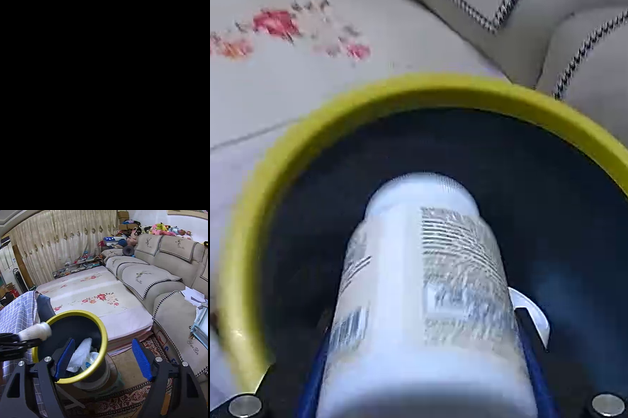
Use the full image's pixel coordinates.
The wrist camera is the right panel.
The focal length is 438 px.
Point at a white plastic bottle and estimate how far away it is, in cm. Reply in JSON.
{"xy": [423, 317], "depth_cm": 8.9}
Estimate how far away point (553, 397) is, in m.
0.079
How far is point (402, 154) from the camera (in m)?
0.256
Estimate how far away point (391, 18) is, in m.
1.041
